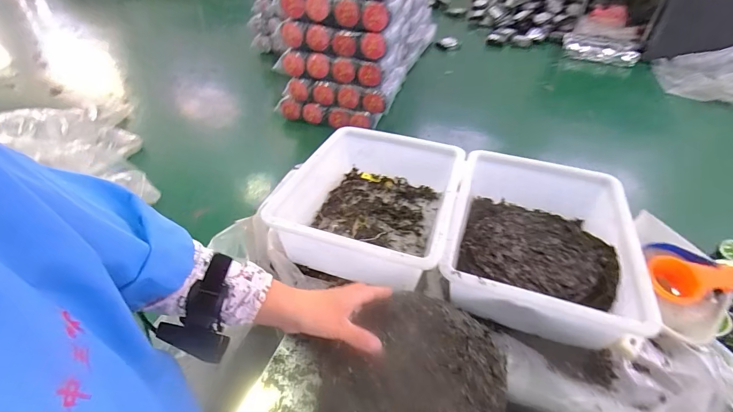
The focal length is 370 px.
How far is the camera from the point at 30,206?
0.209 m

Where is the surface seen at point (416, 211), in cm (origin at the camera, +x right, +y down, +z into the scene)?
(10.6, 1.2, 77.2)

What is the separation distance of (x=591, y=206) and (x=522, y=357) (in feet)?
1.248

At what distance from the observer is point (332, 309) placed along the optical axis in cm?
41.6

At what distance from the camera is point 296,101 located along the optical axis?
265.2cm

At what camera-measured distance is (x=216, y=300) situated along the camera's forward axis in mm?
380

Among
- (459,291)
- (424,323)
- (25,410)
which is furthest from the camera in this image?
(459,291)

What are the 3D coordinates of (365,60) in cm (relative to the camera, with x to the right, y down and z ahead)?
(-0.9, -94.2, 236.3)

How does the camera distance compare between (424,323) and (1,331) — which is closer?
(1,331)

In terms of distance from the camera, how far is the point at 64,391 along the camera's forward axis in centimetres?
18.7

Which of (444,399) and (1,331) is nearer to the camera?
(1,331)

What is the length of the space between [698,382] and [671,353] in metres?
0.063

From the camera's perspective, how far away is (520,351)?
543 millimetres

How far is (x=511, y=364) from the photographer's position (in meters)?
0.543

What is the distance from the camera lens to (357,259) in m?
0.549

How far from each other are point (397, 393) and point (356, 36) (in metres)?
2.251

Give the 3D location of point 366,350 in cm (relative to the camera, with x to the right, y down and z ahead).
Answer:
(0.0, 16.4, 41.7)

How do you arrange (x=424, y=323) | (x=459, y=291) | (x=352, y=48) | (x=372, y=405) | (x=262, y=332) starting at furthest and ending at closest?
(x=352, y=48), (x=262, y=332), (x=459, y=291), (x=424, y=323), (x=372, y=405)

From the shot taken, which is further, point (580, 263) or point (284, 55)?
point (284, 55)

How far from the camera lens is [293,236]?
1.835 feet

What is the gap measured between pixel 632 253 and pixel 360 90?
2.120 m

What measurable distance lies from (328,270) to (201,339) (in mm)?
257

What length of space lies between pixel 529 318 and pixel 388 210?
0.327 m
